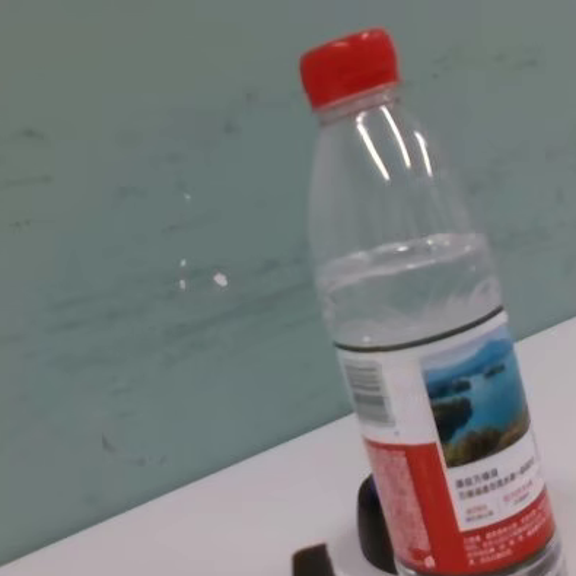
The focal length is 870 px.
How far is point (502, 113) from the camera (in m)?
0.668
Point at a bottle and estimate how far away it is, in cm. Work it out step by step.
Position in the image: (407, 280)
Endpoints: (339, 354), (501, 307)
Size in pixels = sqrt((501 - 339)^2 + (354 - 307)^2) = 169 px
True size ≈ 5.8 cm
Depth = focal length * true size / size in pixels = 870 * 5.8 / 169 = 29.9 cm
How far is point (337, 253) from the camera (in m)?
0.302
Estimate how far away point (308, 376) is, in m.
0.620
